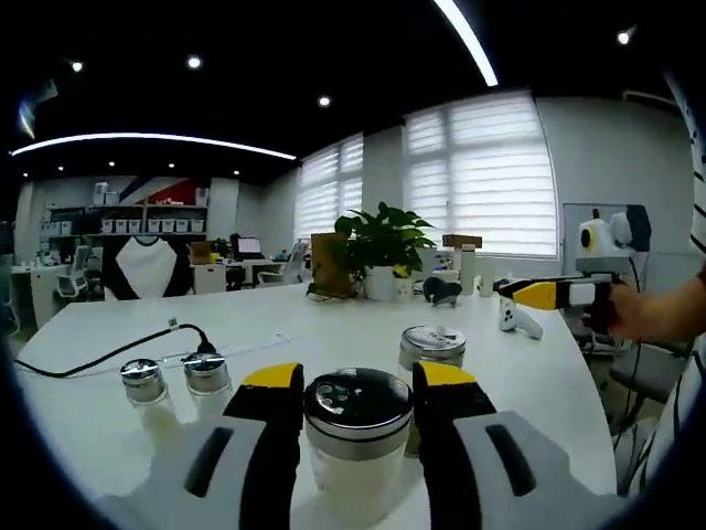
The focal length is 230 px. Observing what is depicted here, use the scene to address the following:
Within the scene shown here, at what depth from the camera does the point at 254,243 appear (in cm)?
305.3

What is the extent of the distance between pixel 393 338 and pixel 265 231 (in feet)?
17.071

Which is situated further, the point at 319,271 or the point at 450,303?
the point at 319,271

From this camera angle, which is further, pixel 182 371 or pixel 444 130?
pixel 444 130

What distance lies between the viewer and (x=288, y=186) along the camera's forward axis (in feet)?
14.500

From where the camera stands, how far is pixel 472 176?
2.073 meters

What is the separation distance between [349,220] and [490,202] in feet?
5.846

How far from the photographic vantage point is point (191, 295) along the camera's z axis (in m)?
0.833

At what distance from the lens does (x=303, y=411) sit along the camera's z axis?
91 mm

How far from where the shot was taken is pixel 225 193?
4.309 meters

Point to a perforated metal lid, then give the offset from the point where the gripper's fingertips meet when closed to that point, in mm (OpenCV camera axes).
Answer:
(357, 442), offset (2, 27, -47)

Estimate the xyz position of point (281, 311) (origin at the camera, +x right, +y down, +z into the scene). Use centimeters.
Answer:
(-23.6, 14.9, 65.7)

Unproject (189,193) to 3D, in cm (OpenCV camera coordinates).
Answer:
(-360.6, -144.0, 374.9)

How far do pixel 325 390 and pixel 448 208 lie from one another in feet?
8.080

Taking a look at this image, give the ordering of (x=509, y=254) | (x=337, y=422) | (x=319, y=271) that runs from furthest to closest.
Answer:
(x=509, y=254), (x=319, y=271), (x=337, y=422)

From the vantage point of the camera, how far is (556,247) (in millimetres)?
1547

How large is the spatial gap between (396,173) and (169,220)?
4.199 meters

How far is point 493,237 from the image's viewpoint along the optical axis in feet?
6.516
